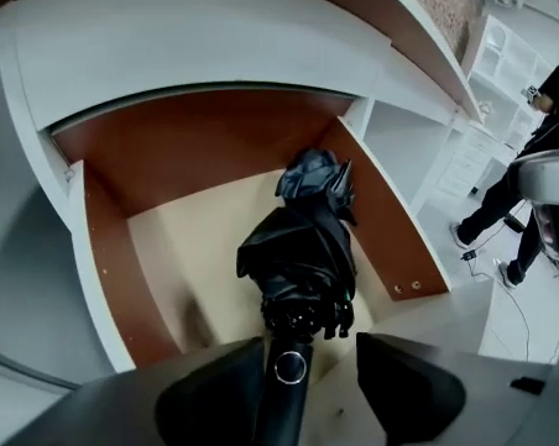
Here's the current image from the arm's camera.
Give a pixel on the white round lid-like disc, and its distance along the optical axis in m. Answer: Not visible
Any drawer floor in view? (yes/no) Answer: Yes
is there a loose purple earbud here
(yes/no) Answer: No
